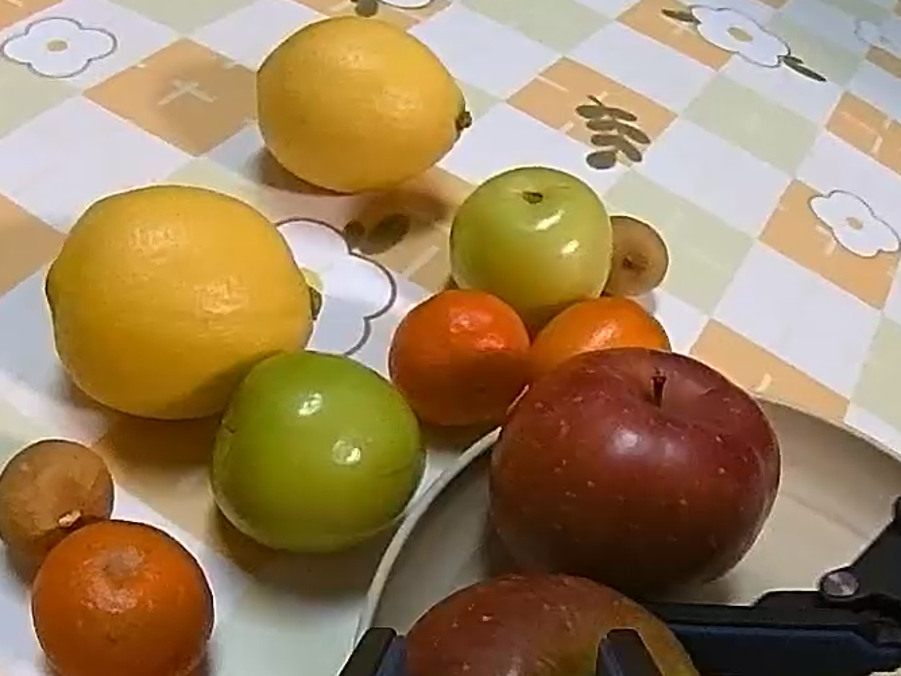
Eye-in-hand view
If the wrist camera were aimed at the dark red apple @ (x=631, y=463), which way should it pan to aim at the lemon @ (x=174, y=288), right or left?
Answer:
left
In the camera's view, should the gripper head right or left to get from the dark red apple to the orange @ (x=122, y=603)?
Answer:
left
Poking the lemon so it moves away from the image's vertical centre line: left or right side?
Answer:
right
If the robot shifts sideways to the camera's left, does it go toward or away from the orange @ (x=122, y=603)?
Answer:
toward
